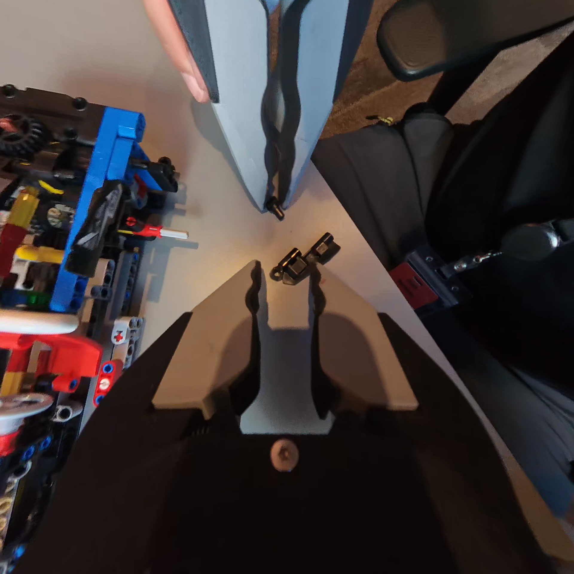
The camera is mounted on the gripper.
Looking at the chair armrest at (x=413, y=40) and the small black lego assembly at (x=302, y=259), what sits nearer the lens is the small black lego assembly.
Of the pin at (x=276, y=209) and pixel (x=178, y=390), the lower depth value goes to pixel (x=178, y=390).
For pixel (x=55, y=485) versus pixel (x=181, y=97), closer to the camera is pixel (x=55, y=485).
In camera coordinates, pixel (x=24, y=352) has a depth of 12 cm.
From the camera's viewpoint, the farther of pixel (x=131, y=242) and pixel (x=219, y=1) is pixel (x=131, y=242).
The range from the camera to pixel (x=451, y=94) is 35 cm.
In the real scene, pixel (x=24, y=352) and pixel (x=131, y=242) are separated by 8 cm, point to point.
